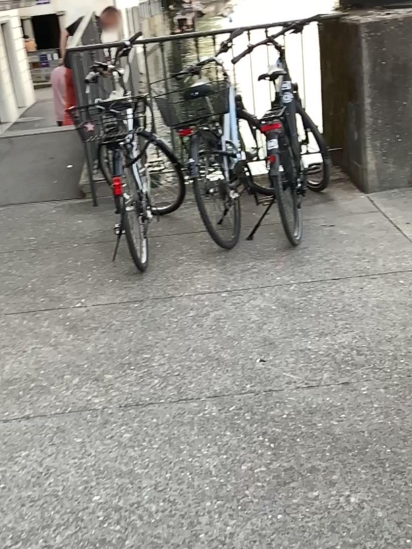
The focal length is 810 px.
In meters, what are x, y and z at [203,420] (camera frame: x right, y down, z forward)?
(-0.01, 0.52, 2.87)

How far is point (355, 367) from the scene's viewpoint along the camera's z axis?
3.15 meters

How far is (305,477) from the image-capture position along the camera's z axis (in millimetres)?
2488

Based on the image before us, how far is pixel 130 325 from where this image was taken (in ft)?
12.4

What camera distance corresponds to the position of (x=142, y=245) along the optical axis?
4.54 meters

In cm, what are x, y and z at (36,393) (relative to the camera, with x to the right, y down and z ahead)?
(-68, 48, 319)

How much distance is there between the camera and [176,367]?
130 inches

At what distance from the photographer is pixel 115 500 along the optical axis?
96.5 inches

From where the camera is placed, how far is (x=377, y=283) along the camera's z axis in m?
3.98

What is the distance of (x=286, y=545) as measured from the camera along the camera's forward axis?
86.2 inches

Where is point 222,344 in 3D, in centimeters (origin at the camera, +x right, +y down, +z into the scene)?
(7, 30, 347)

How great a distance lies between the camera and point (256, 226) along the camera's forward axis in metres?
4.96
